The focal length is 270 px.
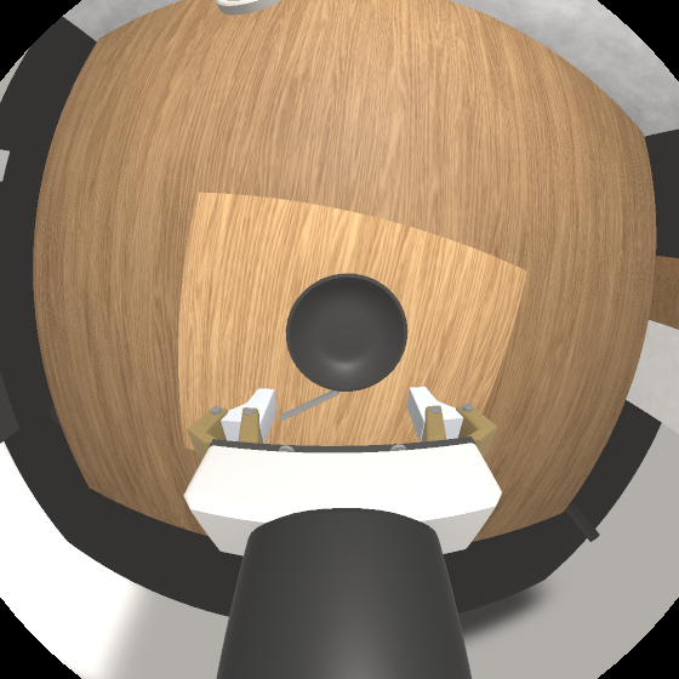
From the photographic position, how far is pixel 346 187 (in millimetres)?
200

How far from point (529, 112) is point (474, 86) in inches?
3.02

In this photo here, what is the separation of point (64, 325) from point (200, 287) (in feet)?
0.802

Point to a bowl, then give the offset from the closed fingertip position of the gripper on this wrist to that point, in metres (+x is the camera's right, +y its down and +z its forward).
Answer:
[346,332], offset (0.005, -0.035, 0.105)

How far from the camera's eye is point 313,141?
0.187 meters

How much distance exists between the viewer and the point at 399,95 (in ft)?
0.567

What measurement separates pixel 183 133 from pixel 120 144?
0.095 metres

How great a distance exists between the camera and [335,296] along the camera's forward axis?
0.218 metres

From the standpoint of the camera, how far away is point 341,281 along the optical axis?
20.3cm

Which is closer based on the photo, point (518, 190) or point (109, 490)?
point (518, 190)

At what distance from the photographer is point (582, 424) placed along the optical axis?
28.7 centimetres

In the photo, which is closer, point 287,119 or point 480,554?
point 287,119

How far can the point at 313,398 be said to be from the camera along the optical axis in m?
0.249

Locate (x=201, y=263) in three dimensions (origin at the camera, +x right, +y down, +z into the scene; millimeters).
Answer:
(-124, -69, 211)

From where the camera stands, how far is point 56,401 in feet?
0.819

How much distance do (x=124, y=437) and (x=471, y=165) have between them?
524 mm

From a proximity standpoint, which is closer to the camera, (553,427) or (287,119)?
(287,119)

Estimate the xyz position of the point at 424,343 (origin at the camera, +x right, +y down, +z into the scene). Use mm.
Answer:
(79, 4, 238)
